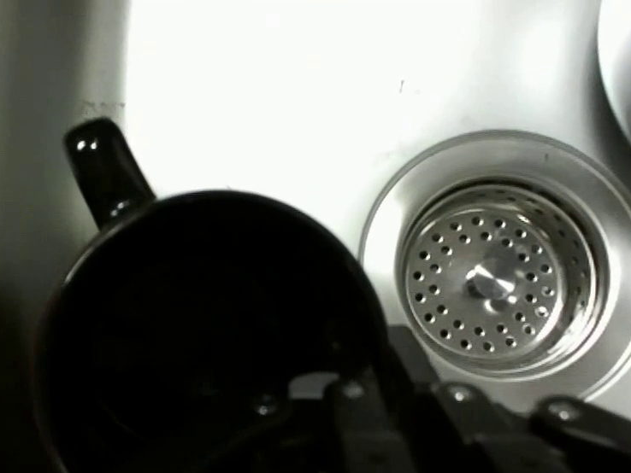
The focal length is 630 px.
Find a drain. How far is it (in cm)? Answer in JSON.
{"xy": [510, 257], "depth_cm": 27.9}
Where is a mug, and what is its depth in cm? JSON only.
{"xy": [214, 301], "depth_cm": 19.3}
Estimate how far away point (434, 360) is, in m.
0.274
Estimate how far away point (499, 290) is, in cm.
27.7
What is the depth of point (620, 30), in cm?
25.8
